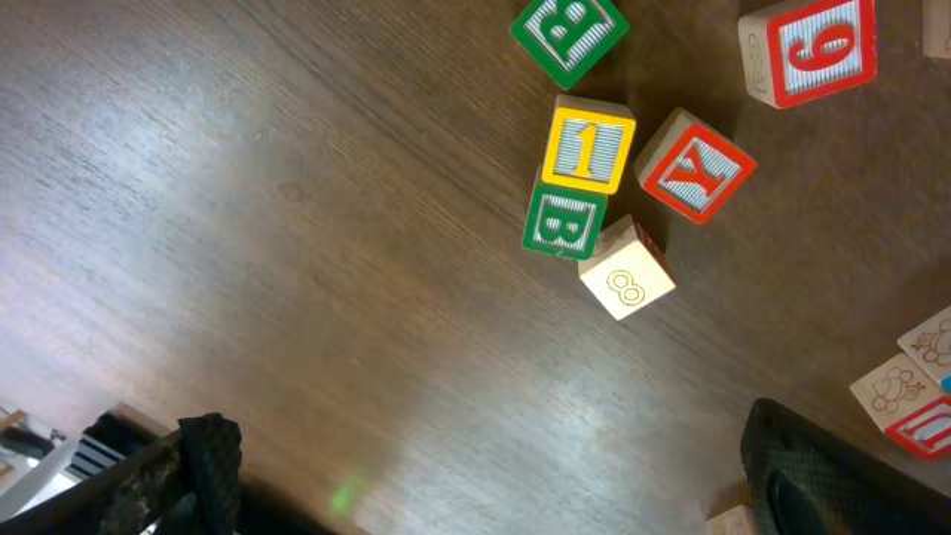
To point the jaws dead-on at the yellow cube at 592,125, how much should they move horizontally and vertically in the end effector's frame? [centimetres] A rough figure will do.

Shift 4 centimetres right and 4 centimetres up.

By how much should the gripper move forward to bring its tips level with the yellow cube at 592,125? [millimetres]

Roughly 113 millimetres ahead of the tips.

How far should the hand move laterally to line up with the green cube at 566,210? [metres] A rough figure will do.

Something like 0.04 metres right.

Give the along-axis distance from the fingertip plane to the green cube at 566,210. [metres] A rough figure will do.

About 0.12 metres, forward only.

